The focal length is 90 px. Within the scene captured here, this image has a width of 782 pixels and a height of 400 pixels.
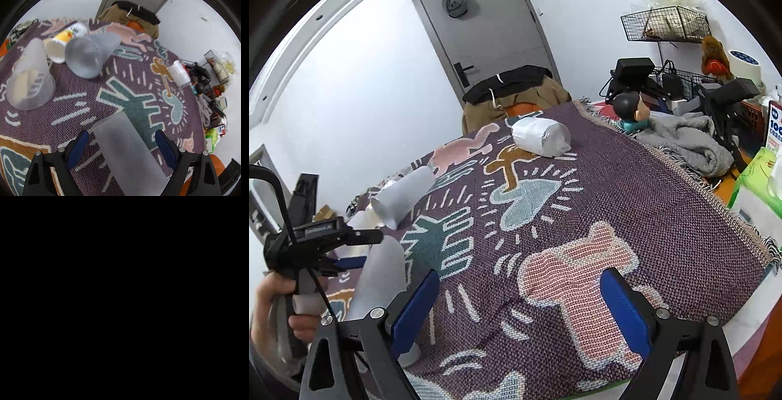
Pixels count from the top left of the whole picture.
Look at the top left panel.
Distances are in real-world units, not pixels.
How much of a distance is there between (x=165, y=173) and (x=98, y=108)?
0.223m

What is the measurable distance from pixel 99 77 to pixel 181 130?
0.282 metres

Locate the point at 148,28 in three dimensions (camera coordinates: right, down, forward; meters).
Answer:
(0.264, -0.743, 0.647)

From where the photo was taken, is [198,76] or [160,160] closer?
[160,160]

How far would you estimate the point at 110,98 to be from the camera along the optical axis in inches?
7.20

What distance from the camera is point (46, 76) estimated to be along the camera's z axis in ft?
0.291

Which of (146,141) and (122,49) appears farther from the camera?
(122,49)

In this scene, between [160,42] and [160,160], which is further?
[160,42]

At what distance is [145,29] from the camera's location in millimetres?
669

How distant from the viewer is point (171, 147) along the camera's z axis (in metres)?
0.073

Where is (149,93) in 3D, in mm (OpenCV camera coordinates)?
(73, -29, 234)

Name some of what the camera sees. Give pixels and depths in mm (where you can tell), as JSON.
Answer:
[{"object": "patterned cloth", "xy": [75, 120], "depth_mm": 140}, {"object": "upside-down frosted cup", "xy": [30, 80]}, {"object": "printed paper cup", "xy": [63, 44], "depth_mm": 118}, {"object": "white-wrapped cup", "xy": [178, 73], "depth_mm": 281}, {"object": "frosted translucent cup", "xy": [128, 152]}]

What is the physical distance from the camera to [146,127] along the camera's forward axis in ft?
0.628

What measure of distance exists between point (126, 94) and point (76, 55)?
0.437ft

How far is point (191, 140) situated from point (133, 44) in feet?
1.414

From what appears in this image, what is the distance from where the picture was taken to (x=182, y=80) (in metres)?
0.282

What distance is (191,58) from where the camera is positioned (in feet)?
2.165

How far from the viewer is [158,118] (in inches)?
8.47
